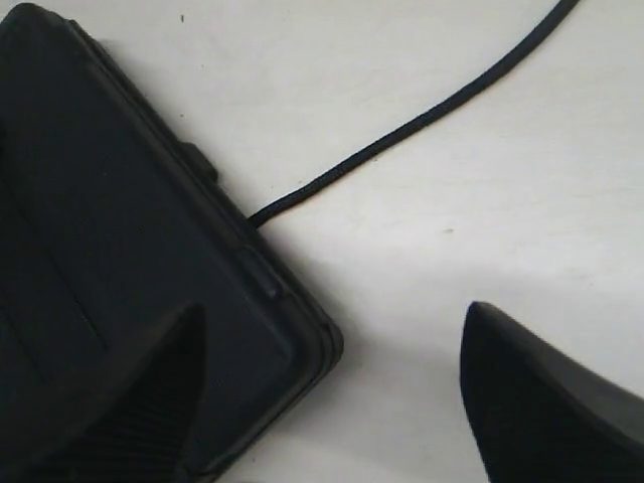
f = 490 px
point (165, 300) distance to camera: 21.6 cm
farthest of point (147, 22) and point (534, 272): Point (147, 22)
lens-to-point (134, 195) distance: 22.8 cm
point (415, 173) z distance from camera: 25.4 cm
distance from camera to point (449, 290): 24.2 cm
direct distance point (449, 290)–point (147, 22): 24.9 cm
